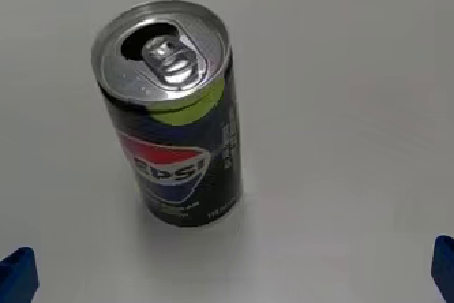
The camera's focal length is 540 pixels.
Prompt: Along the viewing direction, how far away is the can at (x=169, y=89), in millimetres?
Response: about 185 millimetres

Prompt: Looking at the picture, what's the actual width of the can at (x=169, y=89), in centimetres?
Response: about 4.6 centimetres

